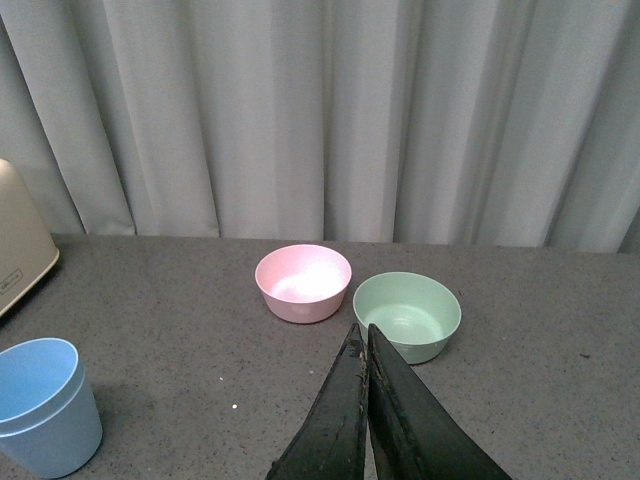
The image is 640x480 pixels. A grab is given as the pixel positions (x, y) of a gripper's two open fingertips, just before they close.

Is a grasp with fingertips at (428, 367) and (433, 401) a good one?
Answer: No

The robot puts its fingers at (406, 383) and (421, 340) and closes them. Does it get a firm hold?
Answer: Yes

